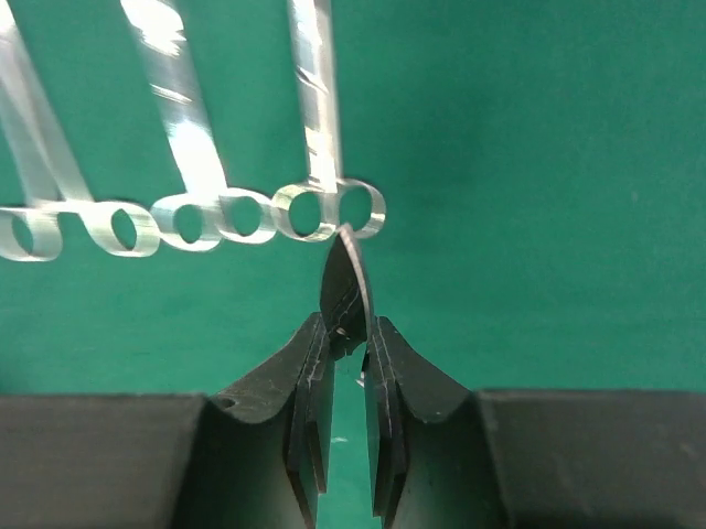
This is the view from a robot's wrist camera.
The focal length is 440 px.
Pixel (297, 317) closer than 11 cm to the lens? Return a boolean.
False
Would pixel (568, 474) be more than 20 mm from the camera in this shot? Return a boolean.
True
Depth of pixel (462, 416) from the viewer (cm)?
Approx. 3.4 cm
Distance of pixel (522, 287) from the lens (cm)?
Approx. 23.5 cm
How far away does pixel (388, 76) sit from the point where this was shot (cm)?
Approx. 17.7 cm
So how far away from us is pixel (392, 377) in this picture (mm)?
Approx. 87 mm
